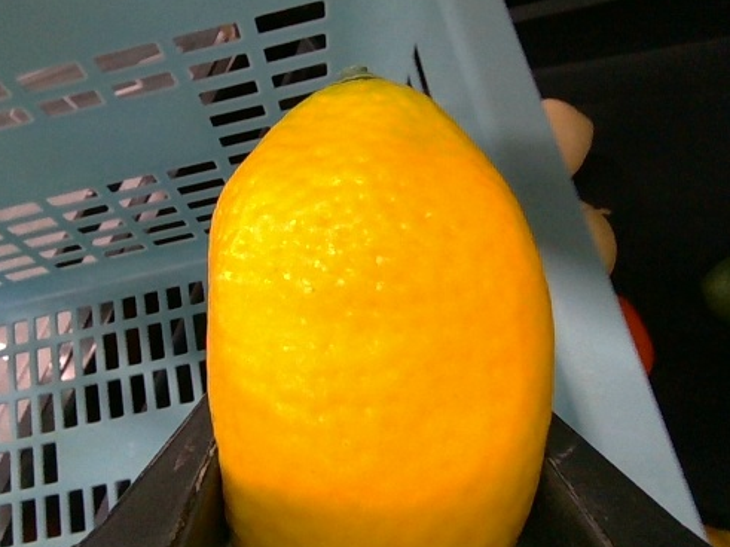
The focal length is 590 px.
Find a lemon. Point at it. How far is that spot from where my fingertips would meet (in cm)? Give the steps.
Where the fingertips would meet: at (360, 397), depth: about 10.0 cm
Lemon: at (381, 345), depth: about 6.7 cm
Forward = object depth - fingertip depth = 6.7 - 10.0 = -3.3 cm
Right of the fingertips: about 0.0 cm
Down from the fingertips: about -1.3 cm
Total distance = sqrt(forward^2 + right^2 + down^2) = sqrt((-3.3)^2 + 0.0^2 + (-1.3)^2) = 3.5 cm
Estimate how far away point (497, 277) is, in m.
0.070
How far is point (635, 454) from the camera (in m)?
0.123
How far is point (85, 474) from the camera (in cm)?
32.5
